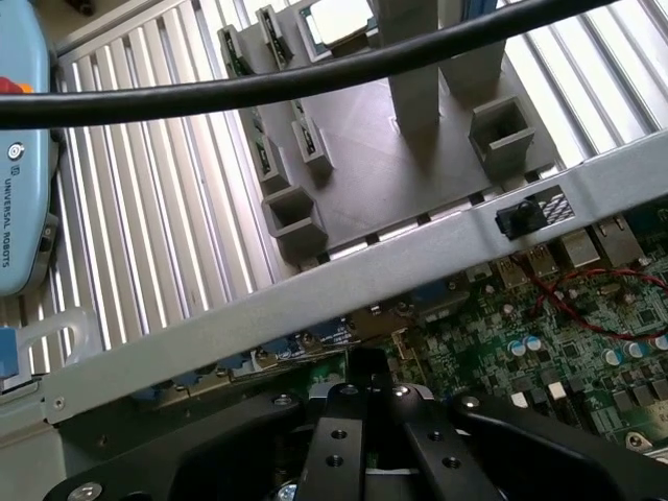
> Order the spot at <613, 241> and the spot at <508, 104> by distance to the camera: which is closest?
It looks like the spot at <613, 241> is nearer.
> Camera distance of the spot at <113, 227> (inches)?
Around 14.6 in.
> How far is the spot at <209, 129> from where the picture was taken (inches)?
It's about 14.3 in away.
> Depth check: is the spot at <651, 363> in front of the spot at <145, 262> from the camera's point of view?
yes
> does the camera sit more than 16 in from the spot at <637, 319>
no
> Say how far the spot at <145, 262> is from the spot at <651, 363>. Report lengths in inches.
My estimate is 14.5 in.
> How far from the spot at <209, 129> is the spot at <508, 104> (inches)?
Straight line: 9.7 in.
